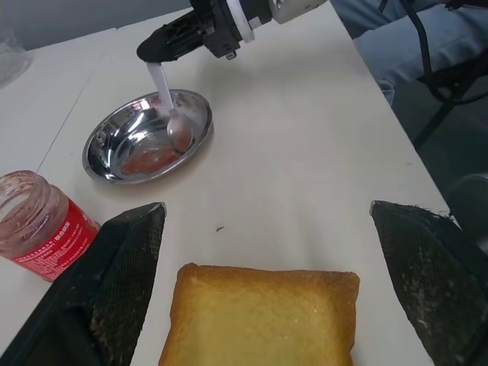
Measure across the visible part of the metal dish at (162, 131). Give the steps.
Actual span ≈ 14.1 cm
Opposite edges: (83, 164), (211, 112)
Apparent span = √((211 − 83)² + (164 − 112)²) = 138 px
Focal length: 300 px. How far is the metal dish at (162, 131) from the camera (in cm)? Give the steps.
Depth = focal length × actual span ÷ apparent span = 300 × 14.1 ÷ 138 = 30.7 cm
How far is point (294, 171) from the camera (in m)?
0.28
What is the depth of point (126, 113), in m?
0.34
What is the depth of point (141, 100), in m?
0.34
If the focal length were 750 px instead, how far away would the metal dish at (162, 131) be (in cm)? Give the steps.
Depth = focal length × actual span ÷ apparent span = 750 × 14.1 ÷ 138 = 76.6 cm
